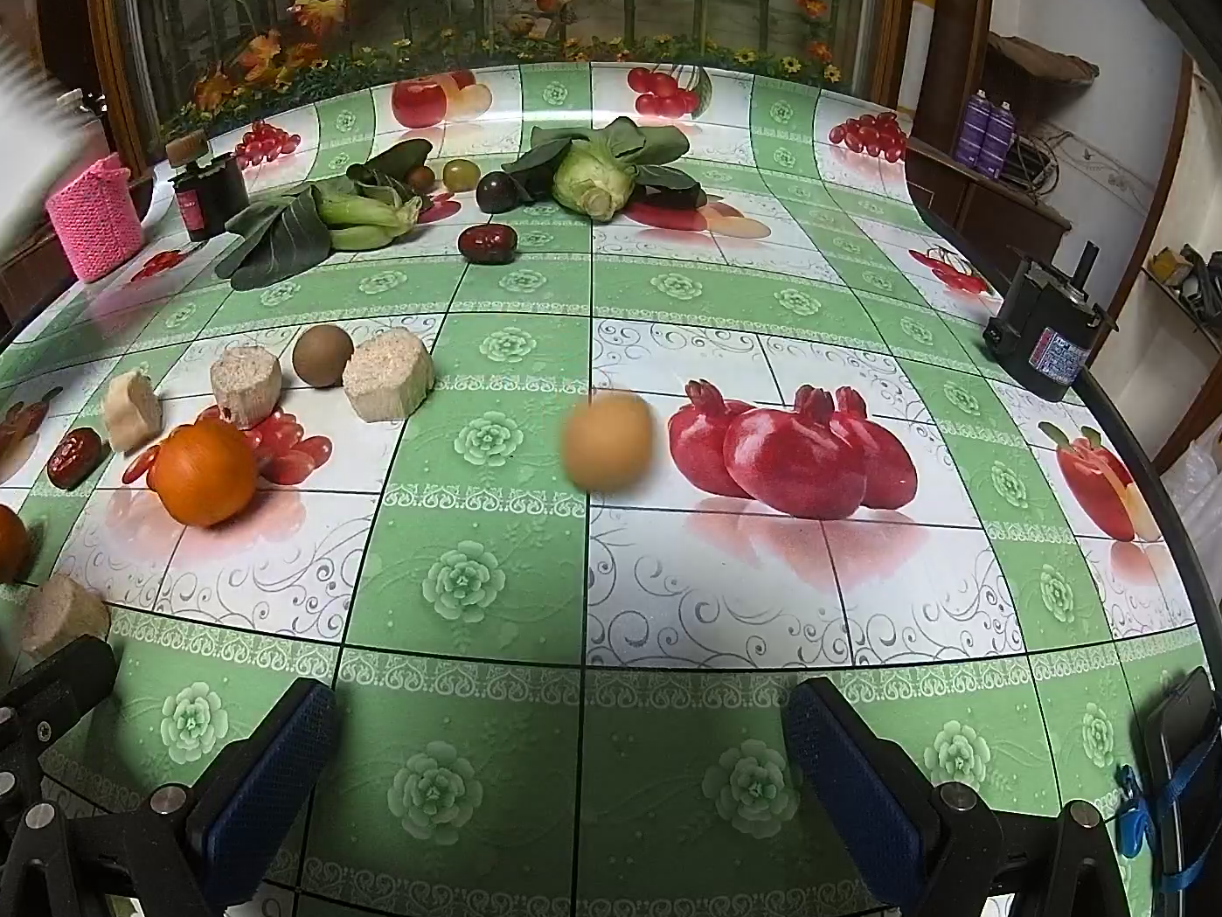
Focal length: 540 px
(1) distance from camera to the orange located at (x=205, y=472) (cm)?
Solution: The camera is 12.3 cm from the orange located at (x=205, y=472).
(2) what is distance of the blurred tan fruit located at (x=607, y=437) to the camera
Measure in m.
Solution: 0.135 m from the camera.
